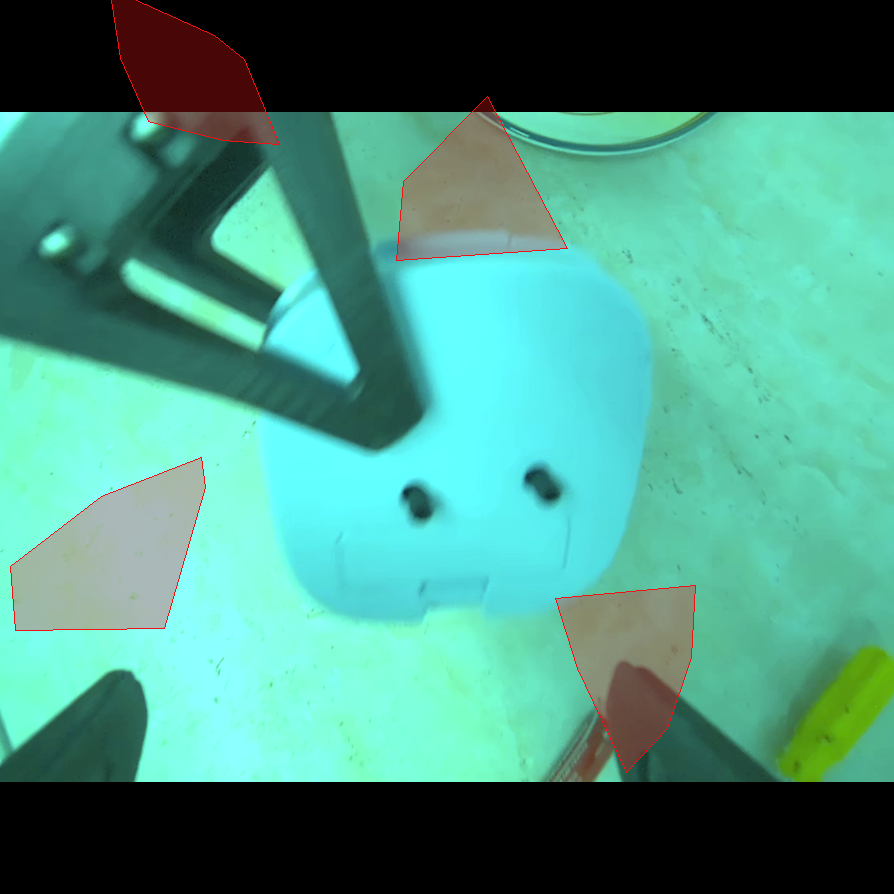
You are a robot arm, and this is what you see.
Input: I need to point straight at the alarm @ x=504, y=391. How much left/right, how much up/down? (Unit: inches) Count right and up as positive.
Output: (+1.0, +1.8)
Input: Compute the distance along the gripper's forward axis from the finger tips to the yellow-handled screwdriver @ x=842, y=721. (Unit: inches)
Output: 2.6
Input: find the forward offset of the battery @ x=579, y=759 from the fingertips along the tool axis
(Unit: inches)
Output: 2.4
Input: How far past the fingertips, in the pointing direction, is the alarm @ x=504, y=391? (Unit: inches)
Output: 1.0
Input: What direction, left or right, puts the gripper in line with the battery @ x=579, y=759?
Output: right
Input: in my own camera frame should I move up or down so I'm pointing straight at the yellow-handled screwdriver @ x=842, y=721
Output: down
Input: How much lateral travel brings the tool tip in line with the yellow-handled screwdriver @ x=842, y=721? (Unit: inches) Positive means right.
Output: +7.8
